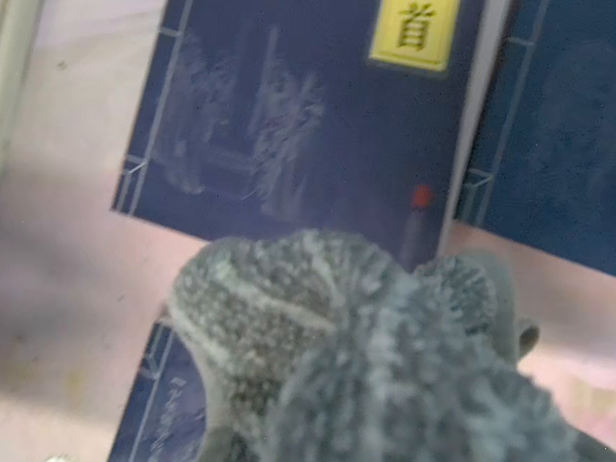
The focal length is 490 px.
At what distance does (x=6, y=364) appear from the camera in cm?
23.3

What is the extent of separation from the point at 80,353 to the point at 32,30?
0.129 meters

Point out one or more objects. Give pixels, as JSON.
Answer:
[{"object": "bunched grey cloth", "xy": [362, 410]}]

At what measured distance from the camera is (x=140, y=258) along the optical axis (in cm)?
21.8

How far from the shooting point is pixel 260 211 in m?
0.196

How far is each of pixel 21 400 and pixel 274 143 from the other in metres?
0.148

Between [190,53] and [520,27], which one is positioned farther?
[190,53]

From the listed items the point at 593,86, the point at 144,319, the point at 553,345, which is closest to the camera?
the point at 593,86

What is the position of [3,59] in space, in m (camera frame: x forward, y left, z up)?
(0.211, 0.121, 0.066)

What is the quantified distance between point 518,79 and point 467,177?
0.129 feet

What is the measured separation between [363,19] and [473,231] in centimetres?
8.7

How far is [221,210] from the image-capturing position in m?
0.200

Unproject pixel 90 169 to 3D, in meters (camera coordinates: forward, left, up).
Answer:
(0.220, 0.090, 0.026)

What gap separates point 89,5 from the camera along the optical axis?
0.216 meters

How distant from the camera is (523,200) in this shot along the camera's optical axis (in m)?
0.172

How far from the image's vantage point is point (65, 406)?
0.751ft

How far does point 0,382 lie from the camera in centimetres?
23.4

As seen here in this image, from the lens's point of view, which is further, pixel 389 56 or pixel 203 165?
pixel 203 165
